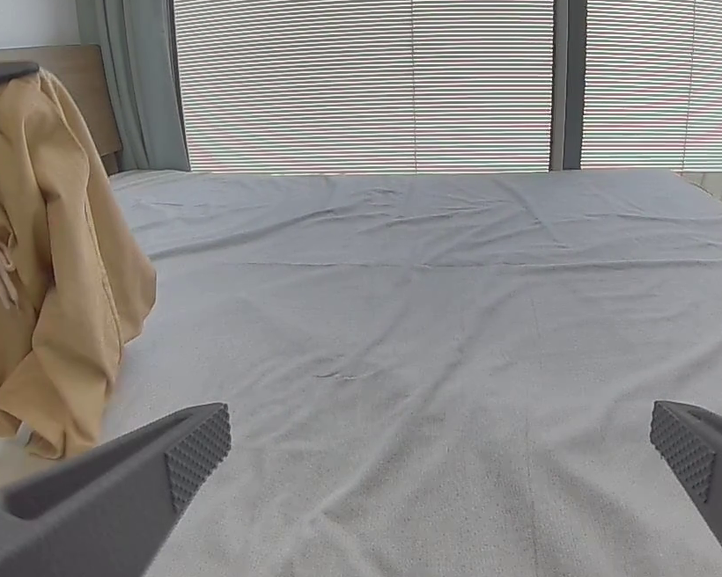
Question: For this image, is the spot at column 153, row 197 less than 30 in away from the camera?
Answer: No

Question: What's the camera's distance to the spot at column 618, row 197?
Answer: ~42.5 in

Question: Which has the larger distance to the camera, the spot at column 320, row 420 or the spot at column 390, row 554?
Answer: The spot at column 320, row 420

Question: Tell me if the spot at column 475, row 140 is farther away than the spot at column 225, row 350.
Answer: Yes

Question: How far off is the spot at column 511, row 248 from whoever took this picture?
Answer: ~34.1 in

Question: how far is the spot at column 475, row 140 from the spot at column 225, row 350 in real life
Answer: ~46.7 in

